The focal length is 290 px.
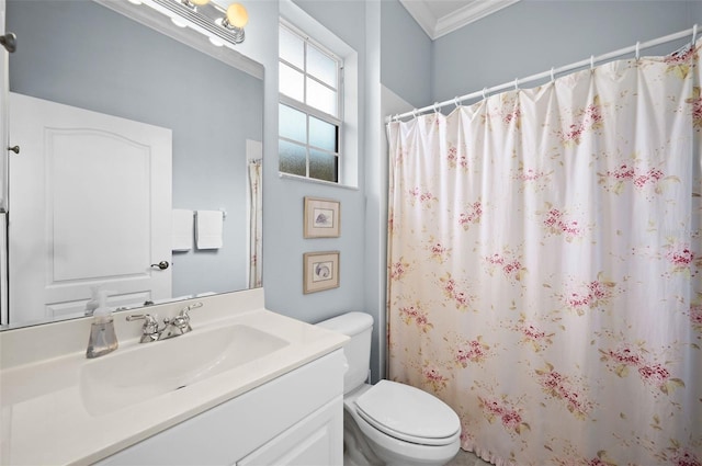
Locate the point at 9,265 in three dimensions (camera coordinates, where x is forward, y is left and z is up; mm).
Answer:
(754, 890, -86)

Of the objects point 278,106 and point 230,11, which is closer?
point 230,11

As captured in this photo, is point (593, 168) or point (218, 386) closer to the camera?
point (218, 386)

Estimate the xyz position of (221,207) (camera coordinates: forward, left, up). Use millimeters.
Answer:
(1166, 524, 102)

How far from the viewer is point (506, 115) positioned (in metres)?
1.46

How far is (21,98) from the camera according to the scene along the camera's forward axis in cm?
77

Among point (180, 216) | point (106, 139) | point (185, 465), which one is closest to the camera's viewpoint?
point (185, 465)

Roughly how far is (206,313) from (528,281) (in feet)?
4.75

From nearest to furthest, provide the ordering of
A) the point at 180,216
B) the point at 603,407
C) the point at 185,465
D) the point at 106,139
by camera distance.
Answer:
1. the point at 185,465
2. the point at 106,139
3. the point at 180,216
4. the point at 603,407

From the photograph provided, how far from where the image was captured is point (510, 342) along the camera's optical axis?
146cm

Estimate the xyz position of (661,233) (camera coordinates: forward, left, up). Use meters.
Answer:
(1.13, -1.21, 0.00)

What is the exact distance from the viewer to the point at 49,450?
1.55ft

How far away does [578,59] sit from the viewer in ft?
5.88

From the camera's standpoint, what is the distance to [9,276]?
0.76 metres

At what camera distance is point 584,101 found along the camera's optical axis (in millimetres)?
1274

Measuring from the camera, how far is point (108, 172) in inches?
35.2

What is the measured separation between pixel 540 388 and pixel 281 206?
4.96 ft

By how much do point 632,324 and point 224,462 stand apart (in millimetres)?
1538

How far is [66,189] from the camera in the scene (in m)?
0.82

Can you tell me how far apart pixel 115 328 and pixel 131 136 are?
2.01 ft

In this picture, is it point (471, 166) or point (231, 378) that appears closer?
point (231, 378)

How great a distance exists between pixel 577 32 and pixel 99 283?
2733 mm

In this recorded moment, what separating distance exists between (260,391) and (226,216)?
711 millimetres
